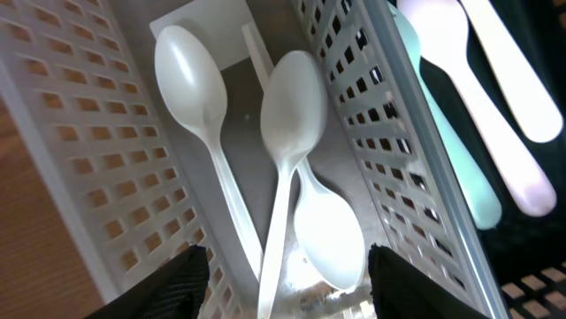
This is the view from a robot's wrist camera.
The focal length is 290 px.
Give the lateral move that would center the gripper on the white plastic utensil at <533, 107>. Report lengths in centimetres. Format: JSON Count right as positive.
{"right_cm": 14.7}
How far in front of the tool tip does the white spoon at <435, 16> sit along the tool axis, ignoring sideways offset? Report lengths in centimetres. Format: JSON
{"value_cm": 10.9}
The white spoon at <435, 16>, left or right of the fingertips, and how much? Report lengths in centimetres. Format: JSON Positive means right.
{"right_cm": 8.5}
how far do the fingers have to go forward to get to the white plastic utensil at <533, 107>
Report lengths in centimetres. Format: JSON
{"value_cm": 9.4}
